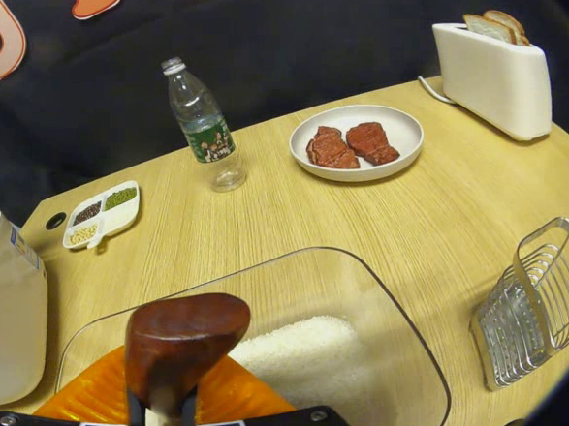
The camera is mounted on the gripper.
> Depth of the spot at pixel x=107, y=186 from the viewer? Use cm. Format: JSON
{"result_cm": 61.6}
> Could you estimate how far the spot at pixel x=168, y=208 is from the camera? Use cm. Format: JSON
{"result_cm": 47.3}
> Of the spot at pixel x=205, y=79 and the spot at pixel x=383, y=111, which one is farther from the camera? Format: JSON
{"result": "spot at pixel x=205, y=79"}
